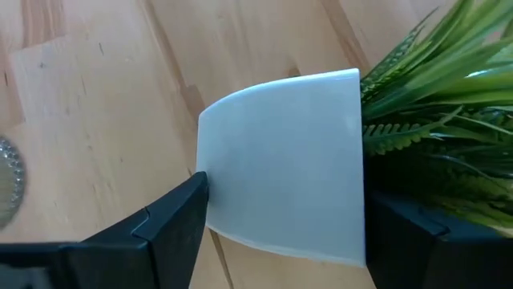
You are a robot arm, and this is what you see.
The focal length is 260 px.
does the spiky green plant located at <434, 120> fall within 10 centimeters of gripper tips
Yes.
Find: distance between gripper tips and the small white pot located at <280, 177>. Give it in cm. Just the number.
3.0
